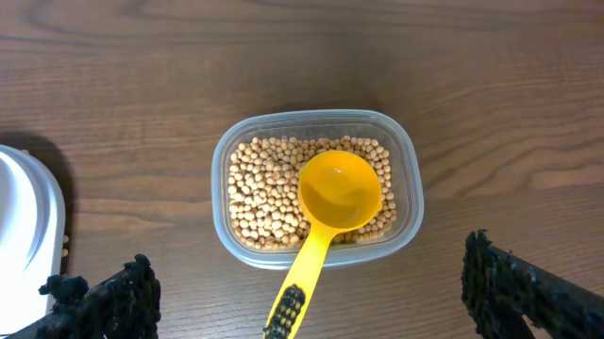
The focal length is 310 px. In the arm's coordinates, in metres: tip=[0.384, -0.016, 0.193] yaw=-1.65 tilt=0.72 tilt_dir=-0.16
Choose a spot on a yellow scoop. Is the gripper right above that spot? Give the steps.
Yellow scoop: pixel (338, 188)
Going straight down, the gripper lands at: (287, 267)
Error right in the image ≈ 0.041 m
Error up in the image ≈ 0.061 m
Image right, in the arm's axes = (cos(yaw), sin(yaw)) = (cos(-1.65), sin(-1.65)) = (-0.079, -0.997)
Image up, in the arm's axes = (-sin(yaw), cos(yaw)) = (0.997, -0.079)
Move = error right * image right + error up * image up = 0.041 * (-0.079, -0.997) + 0.061 * (0.997, -0.079) = (0.058, -0.046) m
Target = tip + move = (0.384, -0.016) + (0.058, -0.046) = (0.442, -0.062) m
Length of the move = sqrt(0.058^2 + (-0.046)^2) = 0.074 m
Lined up (within 0.02 m)? 0.074 >= 0.02, so no
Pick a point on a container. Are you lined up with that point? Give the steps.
Container: pixel (332, 123)
Going straight down, the gripper lands at: (287, 267)
Error right in the image ≈ 0.037 m
Error up in the image ≈ 0.115 m
Image right, in the arm's axes = (cos(yaw), sin(yaw)) = (cos(-1.65), sin(-1.65)) = (-0.079, -0.997)
Image up, in the arm's axes = (-sin(yaw), cos(yaw)) = (0.997, -0.079)
Move = error right * image right + error up * image up = 0.037 * (-0.079, -0.997) + 0.115 * (0.997, -0.079) = (0.112, -0.046) m
Target = tip + move = (0.384, -0.016) + (0.112, -0.046) = (0.496, -0.062) m
Length of the move = sqrt(0.112^2 + (-0.046)^2) = 0.121 m
Lined up (within 0.02 m)? 0.121 >= 0.02, so no
